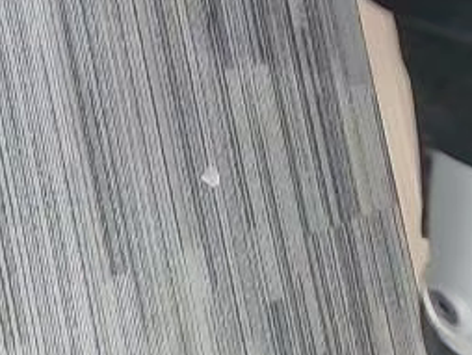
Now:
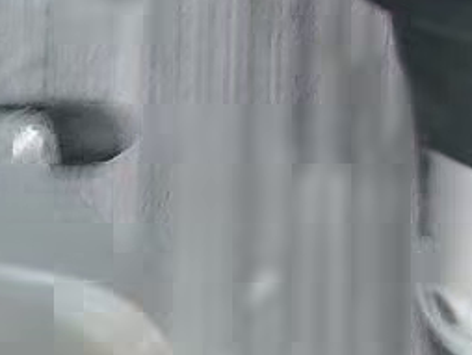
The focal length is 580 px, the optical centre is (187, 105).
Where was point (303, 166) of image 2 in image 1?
[220, 70]
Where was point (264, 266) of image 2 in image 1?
[205, 170]
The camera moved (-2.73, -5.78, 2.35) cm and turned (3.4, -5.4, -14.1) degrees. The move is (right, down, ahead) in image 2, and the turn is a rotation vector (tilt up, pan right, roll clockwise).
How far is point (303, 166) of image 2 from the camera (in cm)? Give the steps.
In image 1: (220, 70)
Lens distortion: small
Without the rotation = (220, 70) rotated by (-3.4, 5.4, 14.1) degrees = (278, 120)
Shift in y = 120 − 166 = -46 px
Pixels from centre = 120 − 105 = 15 px
Depth = (focal length × move down − pixels from centre × move ahead) ÷ shift = (580 × (-5.78) − 15 × 2.35) ÷ (-46) = (-3352.4 − 35.25) ÷ (-46) = -3387.65 ÷ (-46) = 73.6 cm
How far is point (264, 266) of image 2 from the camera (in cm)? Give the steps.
In image 1: (205, 170)
Lens distortion: small
Without the rotation = (205, 170) rotated by (-3.4, 5.4, 14.1) degrees = (239, 215)
Shift in y = 215 − 266 = -51 px
Pixels from centre = 215 − 105 = 110 px
Depth = (focal length × move down − pixels from centre × move ahead) ÷ shift = (580 × (-5.78) − 110 × 2.35) ÷ (-51) = (-3352.4 − 258.5) ÷ (-51) = -3610.9 ÷ (-51) = 70.8 cm
